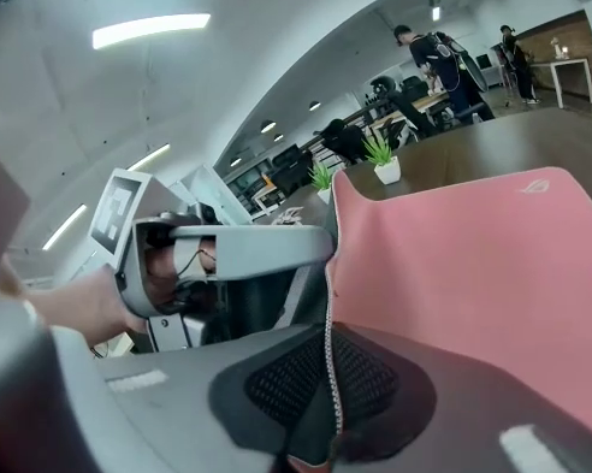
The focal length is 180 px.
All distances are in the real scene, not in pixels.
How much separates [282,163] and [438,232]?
1.667 m

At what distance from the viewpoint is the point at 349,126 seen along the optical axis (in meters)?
1.378

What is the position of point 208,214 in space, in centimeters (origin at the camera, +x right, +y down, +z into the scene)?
(-8.3, -2.0, 16.6)

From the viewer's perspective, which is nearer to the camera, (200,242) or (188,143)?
(200,242)

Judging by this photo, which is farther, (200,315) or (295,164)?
(295,164)

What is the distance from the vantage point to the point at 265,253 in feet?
0.358

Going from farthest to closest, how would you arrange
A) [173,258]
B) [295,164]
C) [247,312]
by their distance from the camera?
[295,164] > [247,312] > [173,258]

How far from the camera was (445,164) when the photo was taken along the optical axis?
287 millimetres

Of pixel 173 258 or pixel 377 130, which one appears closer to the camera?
pixel 173 258

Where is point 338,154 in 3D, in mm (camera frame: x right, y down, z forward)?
(445, -898, 1822)

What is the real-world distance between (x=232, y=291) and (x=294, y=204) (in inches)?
27.77

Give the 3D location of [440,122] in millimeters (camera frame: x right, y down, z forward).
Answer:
(1301, -1084, 1163)

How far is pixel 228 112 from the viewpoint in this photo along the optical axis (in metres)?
3.260

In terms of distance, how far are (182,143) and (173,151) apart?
0.301 meters

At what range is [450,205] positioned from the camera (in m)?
0.203

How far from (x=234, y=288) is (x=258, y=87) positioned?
3550mm

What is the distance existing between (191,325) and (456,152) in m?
0.537

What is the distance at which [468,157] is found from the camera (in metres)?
0.249

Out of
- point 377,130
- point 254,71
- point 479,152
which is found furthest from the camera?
point 254,71

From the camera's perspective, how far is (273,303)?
5.74 inches

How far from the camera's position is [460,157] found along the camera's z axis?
0.270 m

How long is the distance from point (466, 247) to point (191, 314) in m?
0.269

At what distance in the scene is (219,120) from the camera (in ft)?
11.635
